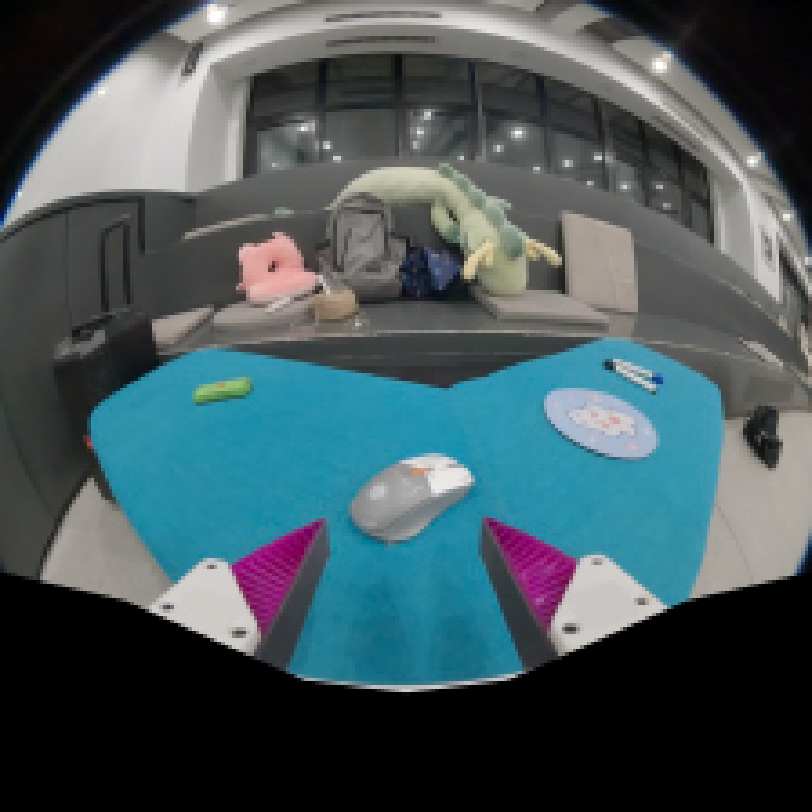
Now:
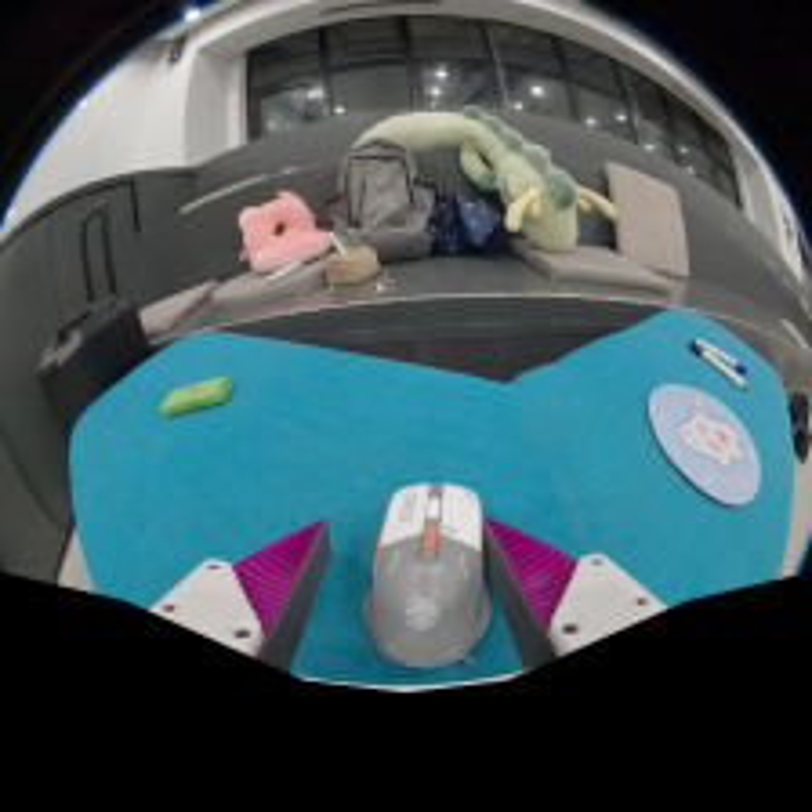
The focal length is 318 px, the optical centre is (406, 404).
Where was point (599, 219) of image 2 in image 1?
[548, 266]
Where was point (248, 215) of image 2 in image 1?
[247, 251]
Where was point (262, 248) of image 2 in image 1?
[258, 282]
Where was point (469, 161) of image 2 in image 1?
[438, 215]
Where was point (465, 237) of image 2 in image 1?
[430, 284]
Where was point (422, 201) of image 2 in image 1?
[396, 251]
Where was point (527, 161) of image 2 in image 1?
[486, 217]
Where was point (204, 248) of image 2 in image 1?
[203, 275]
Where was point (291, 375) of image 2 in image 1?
[295, 381]
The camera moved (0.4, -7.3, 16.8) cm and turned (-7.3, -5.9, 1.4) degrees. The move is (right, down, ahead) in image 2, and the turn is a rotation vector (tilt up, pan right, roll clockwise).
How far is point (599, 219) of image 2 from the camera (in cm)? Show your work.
Same point in image 1: (548, 266)
Lens distortion: too large to triangulate
Depth ≈ 93.9 cm
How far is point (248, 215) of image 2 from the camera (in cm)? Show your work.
Same point in image 1: (247, 251)
Lens distortion: too large to triangulate
Depth ≈ 84.5 cm
